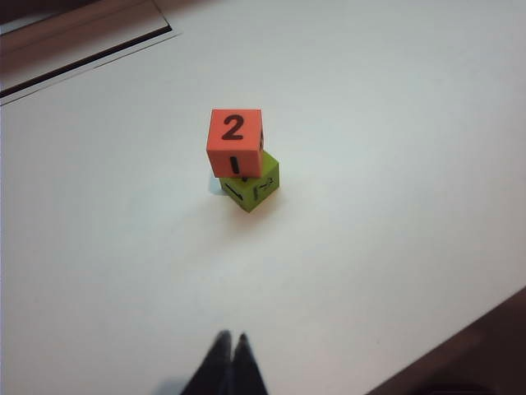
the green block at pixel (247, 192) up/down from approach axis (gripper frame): down: 11 centimetres
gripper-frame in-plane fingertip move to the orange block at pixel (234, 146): left: 3 centimetres, then down: 5 centimetres
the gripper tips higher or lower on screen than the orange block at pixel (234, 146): lower
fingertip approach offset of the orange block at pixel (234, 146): 27 centimetres
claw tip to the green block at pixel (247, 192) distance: 31 centimetres
